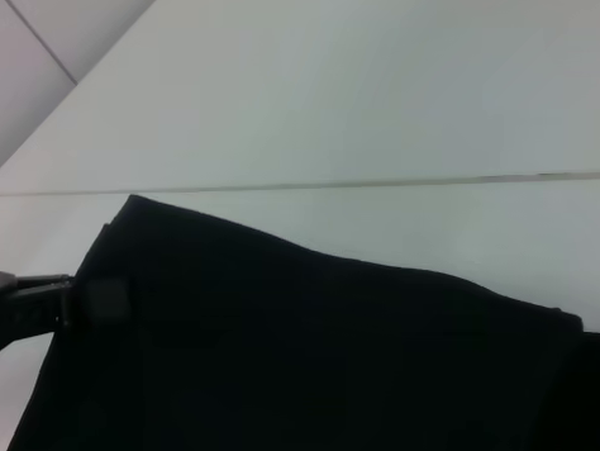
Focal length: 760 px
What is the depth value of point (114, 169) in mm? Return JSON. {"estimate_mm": 655}
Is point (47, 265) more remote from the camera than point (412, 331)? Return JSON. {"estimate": true}
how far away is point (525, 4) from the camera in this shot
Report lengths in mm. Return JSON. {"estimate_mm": 512}
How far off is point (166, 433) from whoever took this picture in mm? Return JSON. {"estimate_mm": 366}
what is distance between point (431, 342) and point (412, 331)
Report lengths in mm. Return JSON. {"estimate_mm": 12}
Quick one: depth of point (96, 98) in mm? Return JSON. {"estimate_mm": 802}
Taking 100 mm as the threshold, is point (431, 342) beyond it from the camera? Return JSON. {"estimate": true}
